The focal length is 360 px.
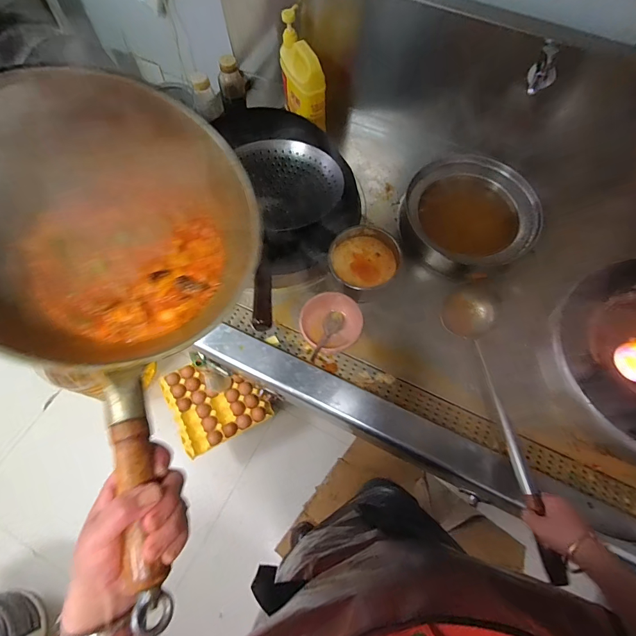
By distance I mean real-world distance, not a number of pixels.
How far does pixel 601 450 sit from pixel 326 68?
3.388ft

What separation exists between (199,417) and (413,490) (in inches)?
31.54

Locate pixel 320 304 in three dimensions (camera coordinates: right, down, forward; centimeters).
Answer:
(0.6, -2.8, 76.9)

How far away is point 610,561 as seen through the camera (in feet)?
1.475

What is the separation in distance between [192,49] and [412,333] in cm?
114.1

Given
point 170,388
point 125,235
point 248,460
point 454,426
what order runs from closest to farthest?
1. point 125,235
2. point 454,426
3. point 170,388
4. point 248,460

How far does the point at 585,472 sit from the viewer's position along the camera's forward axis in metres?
0.677

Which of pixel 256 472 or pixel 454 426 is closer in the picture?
pixel 454 426

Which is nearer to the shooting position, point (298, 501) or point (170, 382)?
point (170, 382)

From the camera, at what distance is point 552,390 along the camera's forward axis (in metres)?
0.720

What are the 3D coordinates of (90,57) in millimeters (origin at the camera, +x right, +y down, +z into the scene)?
(-776, -890, 1232)

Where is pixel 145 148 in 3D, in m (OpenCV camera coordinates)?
(-0.205, -0.202, 0.429)

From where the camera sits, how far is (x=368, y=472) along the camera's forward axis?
132.8 centimetres

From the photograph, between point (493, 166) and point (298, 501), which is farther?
point (298, 501)

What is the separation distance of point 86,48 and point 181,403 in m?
1.232

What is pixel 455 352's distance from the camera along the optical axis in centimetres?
79.0

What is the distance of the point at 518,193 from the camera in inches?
33.67

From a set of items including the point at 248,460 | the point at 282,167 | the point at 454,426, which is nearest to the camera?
the point at 454,426

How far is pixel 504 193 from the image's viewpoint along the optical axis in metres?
0.866

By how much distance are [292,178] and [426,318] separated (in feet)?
1.513

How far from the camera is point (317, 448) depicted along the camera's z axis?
140.7 cm

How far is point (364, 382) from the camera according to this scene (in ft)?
2.444

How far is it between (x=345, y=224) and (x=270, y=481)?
1.037 m
